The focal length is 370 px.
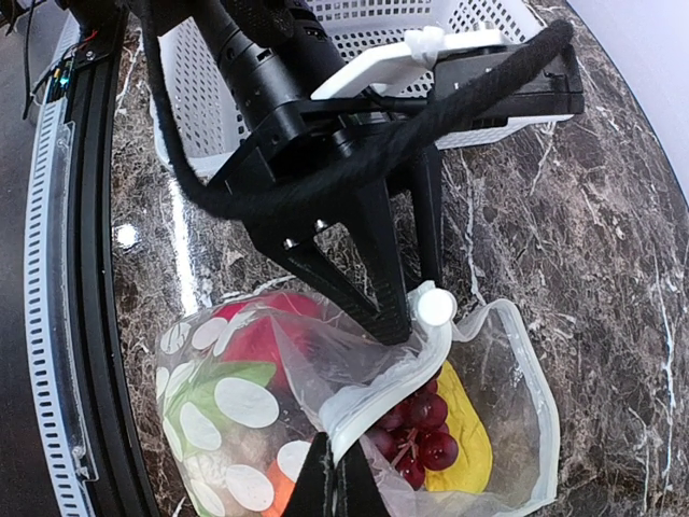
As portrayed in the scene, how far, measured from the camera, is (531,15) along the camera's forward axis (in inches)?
10.58

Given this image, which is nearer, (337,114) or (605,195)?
(337,114)

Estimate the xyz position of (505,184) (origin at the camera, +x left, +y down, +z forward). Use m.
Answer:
(-0.171, -0.075, 0.338)

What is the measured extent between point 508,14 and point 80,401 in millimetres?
568

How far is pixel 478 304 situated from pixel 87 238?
38.5 centimetres

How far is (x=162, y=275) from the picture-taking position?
312mm

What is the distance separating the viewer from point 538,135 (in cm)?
35.5

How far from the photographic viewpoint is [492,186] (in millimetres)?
337

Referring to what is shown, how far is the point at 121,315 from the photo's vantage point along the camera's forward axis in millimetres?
301

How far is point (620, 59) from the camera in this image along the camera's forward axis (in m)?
0.397

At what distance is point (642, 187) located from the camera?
34.3cm

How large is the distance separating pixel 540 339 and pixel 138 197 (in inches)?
16.25

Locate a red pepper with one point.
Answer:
[258, 334]

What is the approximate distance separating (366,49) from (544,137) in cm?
22.4

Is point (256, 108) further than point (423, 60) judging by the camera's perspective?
Yes

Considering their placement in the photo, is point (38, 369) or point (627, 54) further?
point (627, 54)

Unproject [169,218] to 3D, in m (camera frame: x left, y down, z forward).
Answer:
(0.157, -0.039, 0.326)

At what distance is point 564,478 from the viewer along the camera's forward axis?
26.5cm
